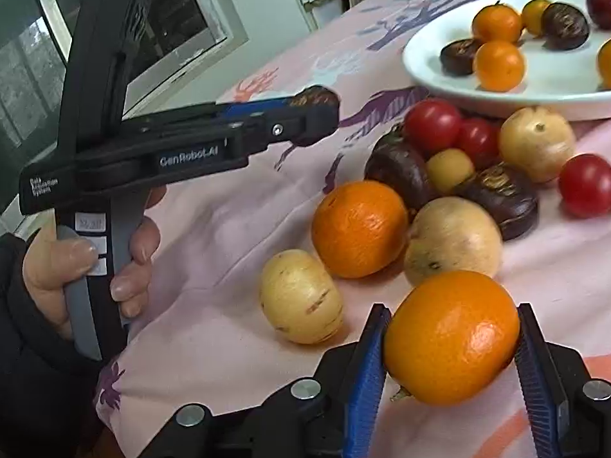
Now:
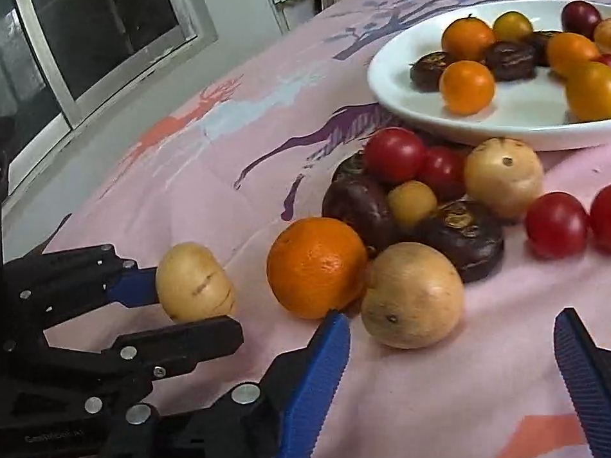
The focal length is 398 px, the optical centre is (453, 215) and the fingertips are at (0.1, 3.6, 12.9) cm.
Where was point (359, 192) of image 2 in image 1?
[400, 157]
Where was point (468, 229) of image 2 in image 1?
[505, 189]
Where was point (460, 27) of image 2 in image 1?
[489, 13]
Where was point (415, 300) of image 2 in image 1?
[456, 247]
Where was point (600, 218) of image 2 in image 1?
out of view
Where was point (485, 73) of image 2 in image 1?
[515, 52]
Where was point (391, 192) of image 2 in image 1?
[430, 159]
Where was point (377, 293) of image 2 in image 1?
[420, 241]
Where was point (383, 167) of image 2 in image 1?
[422, 136]
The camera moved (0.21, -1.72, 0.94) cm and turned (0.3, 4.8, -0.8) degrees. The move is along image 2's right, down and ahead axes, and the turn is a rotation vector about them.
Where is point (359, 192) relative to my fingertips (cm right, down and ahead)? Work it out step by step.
Same point in image 1: (400, 157)
Lens distortion: small
Corrected for the turn = (400, 157) rotated by (-0.3, -4.8, 0.8) degrees = (366, 157)
Parallax in y = 157 - 192 = -35 px
Pixels from centre = 157 - 215 = -58 px
Depth = (focal length * move down - pixels from centre * move ahead) / parallax = (398 * (-1.72) - (-58) * 0.94) / (-35) = (-684.56 - (-54.52)) / (-35) = -630.04 / (-35) = 18.0 cm
Right of the camera ~ -4.4 cm
Down from the camera ~ -1.1 cm
Offset = (right, down, depth) - fingertips = (-4.4, -1.1, 18.0) - (0.1, 3.6, 12.9) = (-4.5, -4.7, 5.1) cm
Between the fingers? no
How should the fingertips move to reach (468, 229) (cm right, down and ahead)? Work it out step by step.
Same point in image 1: (505, 189)
Lens distortion: small
Corrected for the turn = (505, 189) rotated by (-0.3, -4.8, 0.8) degrees = (472, 192)
Parallax in y = 192 - 229 = -37 px
Pixels from centre = 192 - 215 = -23 px
Depth = (focal length * move down - pixels from centre * move ahead) / parallax = (398 * (-1.72) - (-23) * 0.94) / (-37) = (-684.56 - (-21.62)) / (-37) = -662.94 / (-37) = 17.9 cm
Right of the camera = (x - centre x) * depth / focal length = (468 - 453) * 17.9 / 398 = 0.7 cm
Down from the camera = (y - centre y) * depth / focal length = (229 - 215) * 17.9 / 398 = 0.6 cm
Offset = (right, down, depth) - fingertips = (0.7, 0.6, 17.9) - (0.1, 3.6, 12.9) = (0.6, -3.0, 5.0) cm
Between the fingers? no
